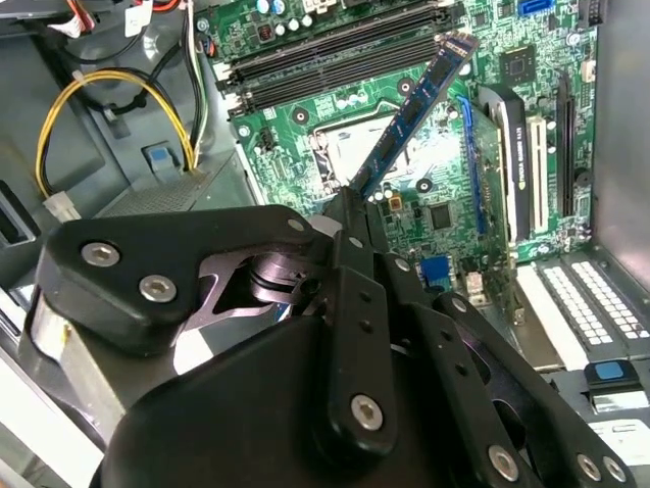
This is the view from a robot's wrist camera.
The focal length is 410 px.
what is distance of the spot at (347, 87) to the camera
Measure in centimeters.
roughly 27.4 cm
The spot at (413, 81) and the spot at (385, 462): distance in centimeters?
roughly 25.4 cm
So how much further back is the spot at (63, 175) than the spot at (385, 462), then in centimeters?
roughly 19.9 cm
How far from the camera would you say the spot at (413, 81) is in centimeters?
roughly 26.8 cm
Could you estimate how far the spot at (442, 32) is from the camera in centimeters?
roughly 24.8 cm
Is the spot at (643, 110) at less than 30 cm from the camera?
yes
